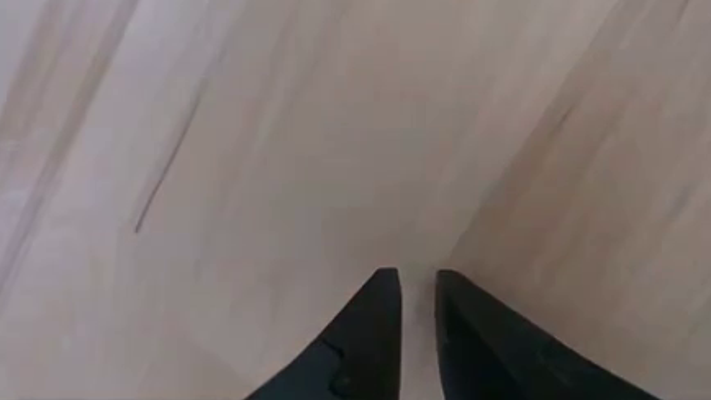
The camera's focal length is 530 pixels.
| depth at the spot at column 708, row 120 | 93 millimetres |
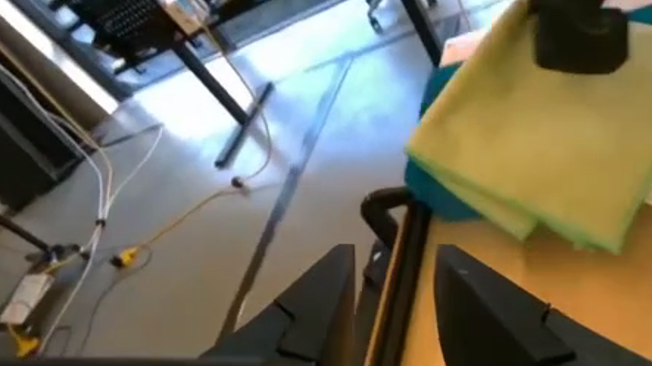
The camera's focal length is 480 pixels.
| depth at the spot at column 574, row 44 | 316 millimetres |
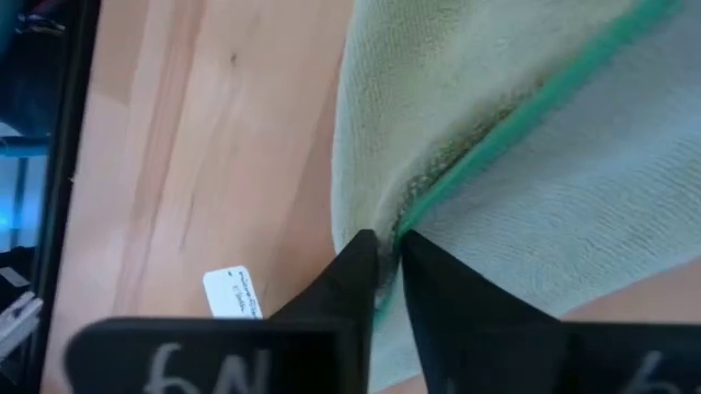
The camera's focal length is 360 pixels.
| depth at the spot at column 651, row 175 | 117 millimetres |
